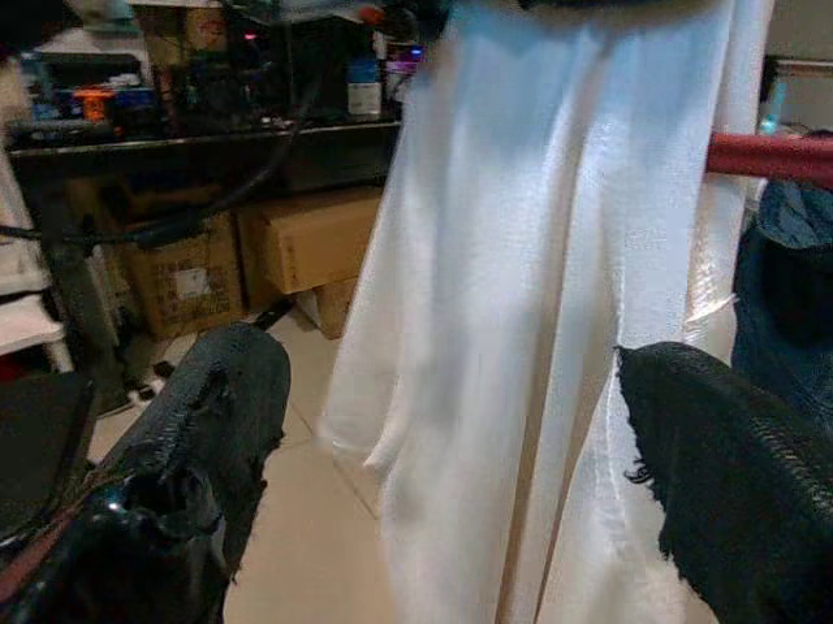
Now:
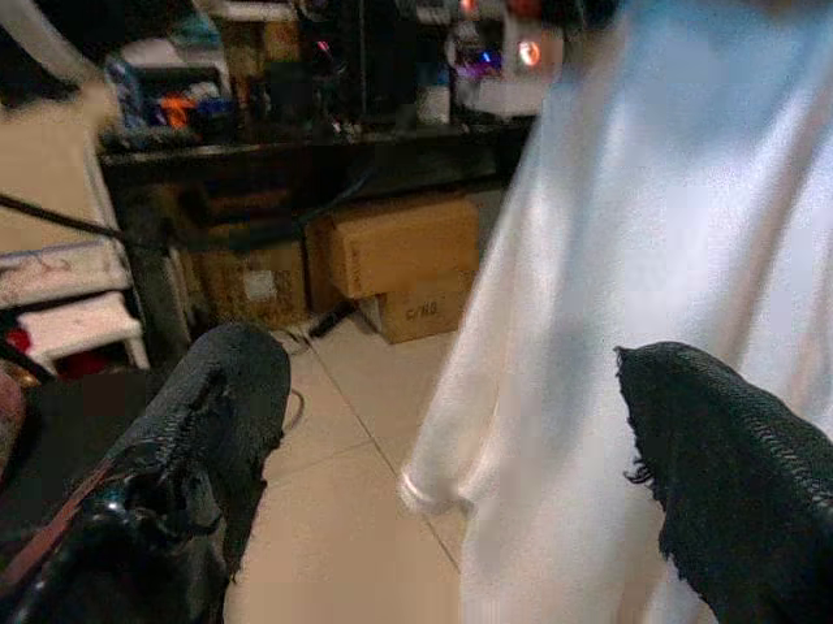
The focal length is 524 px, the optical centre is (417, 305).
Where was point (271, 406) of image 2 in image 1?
on the gripper
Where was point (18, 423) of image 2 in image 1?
out of view
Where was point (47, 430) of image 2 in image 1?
out of view
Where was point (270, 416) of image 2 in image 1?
on the gripper
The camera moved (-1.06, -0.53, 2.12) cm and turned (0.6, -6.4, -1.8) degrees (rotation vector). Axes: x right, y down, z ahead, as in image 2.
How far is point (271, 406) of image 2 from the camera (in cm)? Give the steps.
Same point in image 1: it moves with the camera, so can't triangulate
Depth by eye ≈ 9.5 cm
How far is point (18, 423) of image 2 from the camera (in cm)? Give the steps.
Same point in image 1: out of view, so can't triangulate
Depth by eye ≈ 80.2 cm
